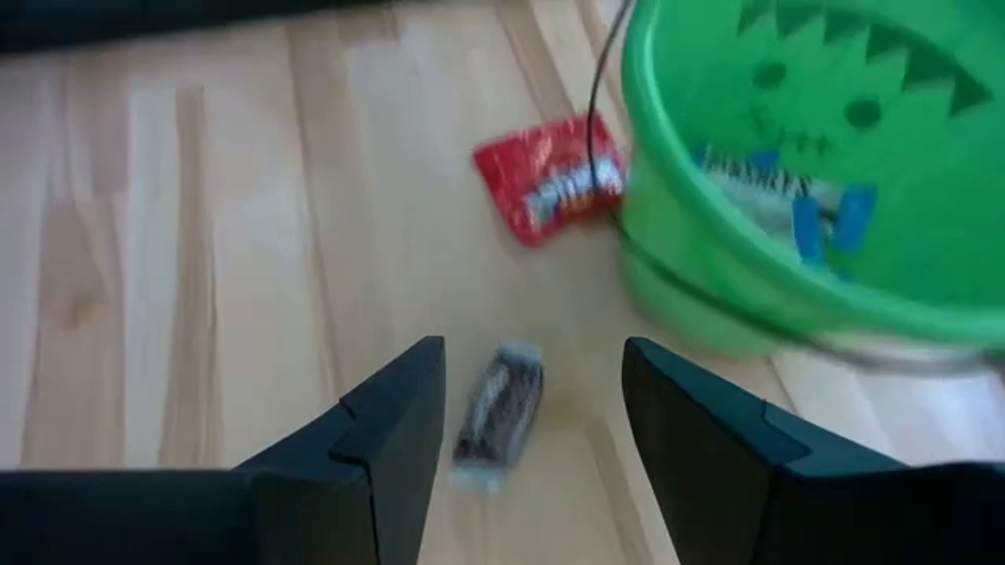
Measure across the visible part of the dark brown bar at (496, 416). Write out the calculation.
Actual size: about 3.1 cm
Edge pixels: (468, 406), (530, 428)
Size in the image = sqrt((530 - 468)^2 + (428 - 406)^2) = 66 px
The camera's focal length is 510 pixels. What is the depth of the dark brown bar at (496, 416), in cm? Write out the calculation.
Distance from the camera = focal length * actual size / size in the image = 510 * 3.1 / 66 = 24.0 cm
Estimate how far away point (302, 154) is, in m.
0.298
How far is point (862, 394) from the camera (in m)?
0.256
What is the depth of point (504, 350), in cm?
25.1
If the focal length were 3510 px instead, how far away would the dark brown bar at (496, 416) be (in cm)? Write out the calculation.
Distance from the camera = focal length * actual size / size in the image = 3510 * 3.1 / 66 = 164.9 cm
